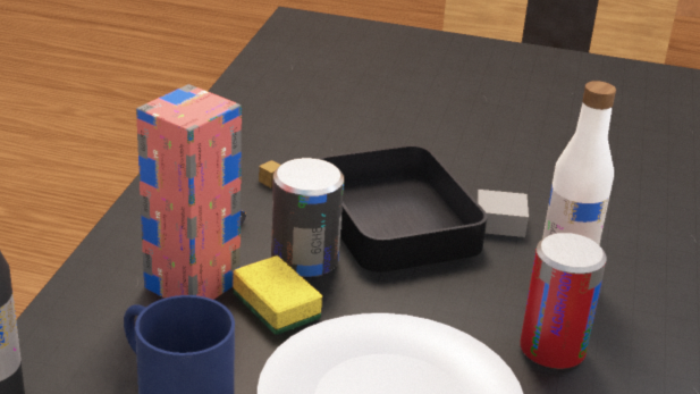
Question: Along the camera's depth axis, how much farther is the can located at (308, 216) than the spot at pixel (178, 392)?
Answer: 7.6 inches

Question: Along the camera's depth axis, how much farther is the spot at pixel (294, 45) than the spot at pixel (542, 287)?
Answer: 26.6 inches

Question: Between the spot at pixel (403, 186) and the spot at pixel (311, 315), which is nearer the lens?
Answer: the spot at pixel (311, 315)

